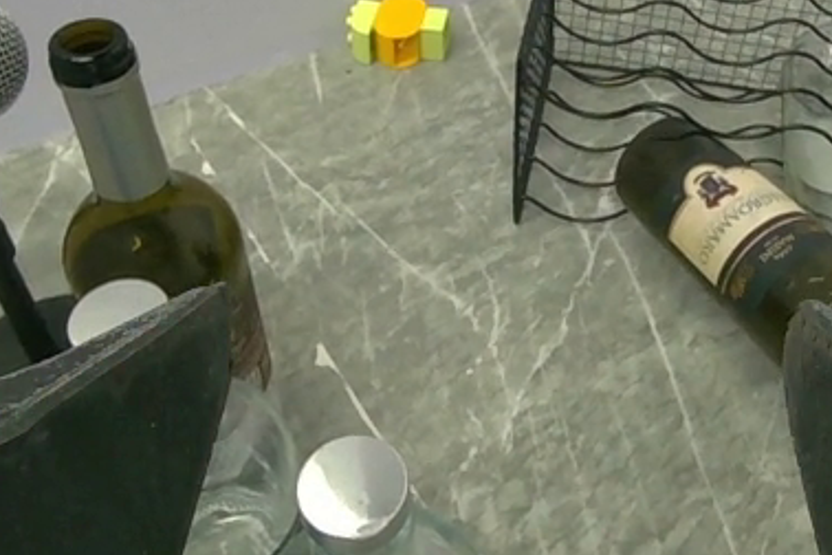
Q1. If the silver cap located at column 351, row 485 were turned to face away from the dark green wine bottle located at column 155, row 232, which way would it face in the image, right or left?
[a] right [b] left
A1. a

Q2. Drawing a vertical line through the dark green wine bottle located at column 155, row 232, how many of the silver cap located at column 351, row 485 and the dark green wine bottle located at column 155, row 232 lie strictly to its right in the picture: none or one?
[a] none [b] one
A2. b

